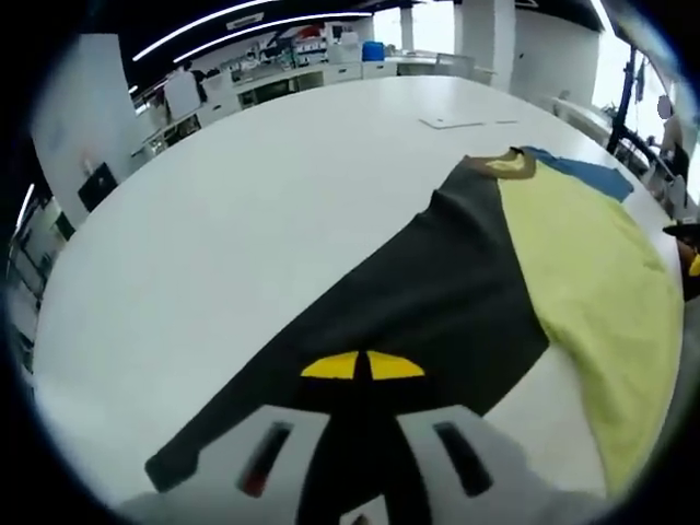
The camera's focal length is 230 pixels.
What depth does the camera see the white table at [241, 219] at?
roughly 8.5 inches
What's the spatial distance between the white table at [241, 219] and the thin flat sheet at [465, 120]?
roughly 16.5 inches
How far away from the viewer does the surface at [512, 211] sit?
roughly 7.2 inches
Where along the depth axis is the surface at [515, 151], counting from the camera?
roughly 10.4 inches
So how far is the surface at [415, 310] from the surface at [205, 389]?
roughly 6.1 inches
Which of these two is further from the camera: the thin flat sheet at [465, 120], the surface at [205, 389]?
the thin flat sheet at [465, 120]
